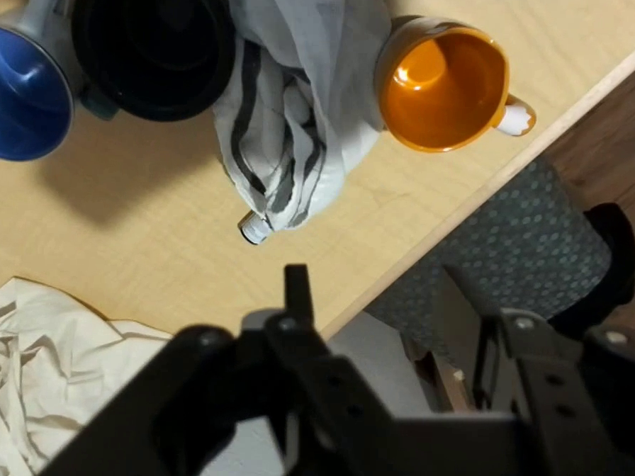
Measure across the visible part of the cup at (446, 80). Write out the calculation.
Physical span ≈ 8.8 cm
Edge pixels: (377, 95), (509, 68)
Span in the image = √((509 − 377)² + (95 − 68)²) = 135 px
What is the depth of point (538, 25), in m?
0.414
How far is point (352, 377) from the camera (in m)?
0.097
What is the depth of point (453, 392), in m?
1.156
